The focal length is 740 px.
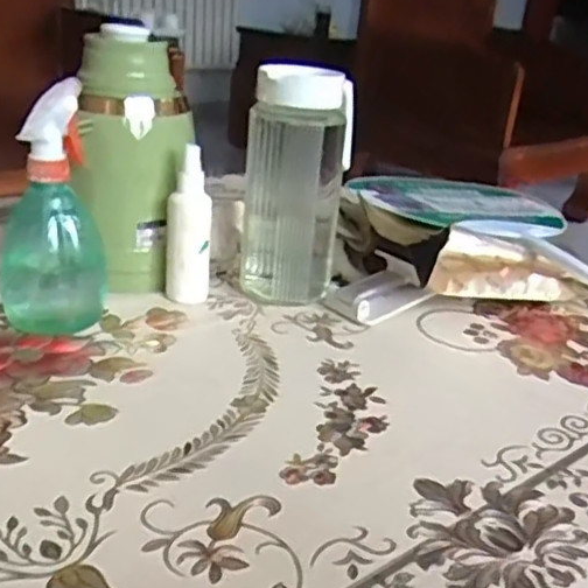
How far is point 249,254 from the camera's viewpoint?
2.364 ft

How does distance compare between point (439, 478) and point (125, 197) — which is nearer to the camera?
point (439, 478)

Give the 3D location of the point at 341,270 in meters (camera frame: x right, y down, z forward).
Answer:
(0.046, -0.023, 0.727)

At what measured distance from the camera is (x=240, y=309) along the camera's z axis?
2.186 feet

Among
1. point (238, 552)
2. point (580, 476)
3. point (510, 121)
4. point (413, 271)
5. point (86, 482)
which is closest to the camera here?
point (238, 552)

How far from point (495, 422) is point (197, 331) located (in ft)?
0.814

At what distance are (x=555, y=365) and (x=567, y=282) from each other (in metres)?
0.114

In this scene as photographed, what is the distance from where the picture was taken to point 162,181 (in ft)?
2.150

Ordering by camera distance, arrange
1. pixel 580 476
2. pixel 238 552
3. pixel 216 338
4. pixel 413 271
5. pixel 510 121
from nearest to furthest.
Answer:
pixel 238 552 < pixel 580 476 < pixel 216 338 < pixel 413 271 < pixel 510 121

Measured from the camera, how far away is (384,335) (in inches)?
24.97

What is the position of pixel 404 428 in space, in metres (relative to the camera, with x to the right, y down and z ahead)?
(0.076, 0.093, 0.508)

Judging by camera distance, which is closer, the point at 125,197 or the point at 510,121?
the point at 125,197

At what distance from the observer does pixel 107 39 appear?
2.107 feet

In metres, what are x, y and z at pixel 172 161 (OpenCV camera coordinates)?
(-0.106, -0.115, 0.650)

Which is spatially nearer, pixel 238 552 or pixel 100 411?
pixel 238 552

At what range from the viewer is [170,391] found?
0.527m

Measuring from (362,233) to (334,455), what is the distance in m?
0.311

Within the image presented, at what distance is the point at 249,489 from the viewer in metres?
0.434

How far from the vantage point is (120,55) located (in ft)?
2.099

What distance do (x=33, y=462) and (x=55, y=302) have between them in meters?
0.174

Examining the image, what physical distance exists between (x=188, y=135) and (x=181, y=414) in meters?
0.269

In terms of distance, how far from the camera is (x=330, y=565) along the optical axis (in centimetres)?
38.5

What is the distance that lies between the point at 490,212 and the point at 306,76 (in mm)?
246
